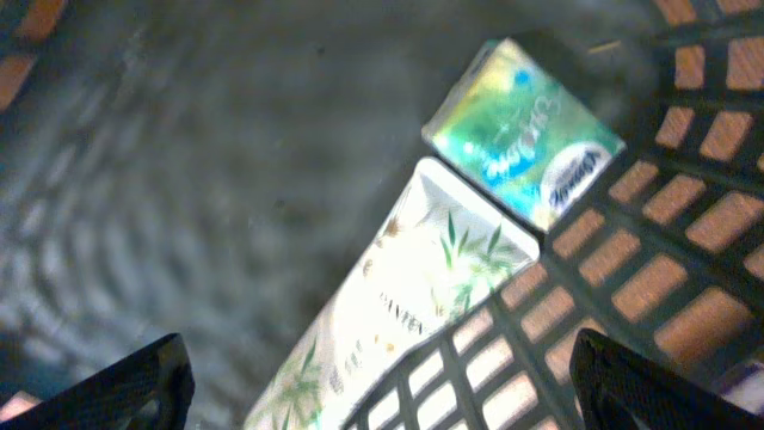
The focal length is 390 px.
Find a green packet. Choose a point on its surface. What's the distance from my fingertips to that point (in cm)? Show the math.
Where the fingertips would meet: at (380, 353), depth ≈ 9.5 cm
Green packet: at (513, 130), depth ≈ 16.3 cm
Forward = object depth - fingertip depth = 16.3 - 9.5 = 6.8 cm
Right of the fingertips ≈ 5.6 cm
Down from the fingertips ≈ -7.0 cm
Straight-line distance = √(forward² + right² + down²) = √(6.8² + 5.6² + (-7.0)²) = 11.3 cm
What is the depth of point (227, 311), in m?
0.221
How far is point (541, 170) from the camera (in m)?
0.169
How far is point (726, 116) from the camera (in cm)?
14.8
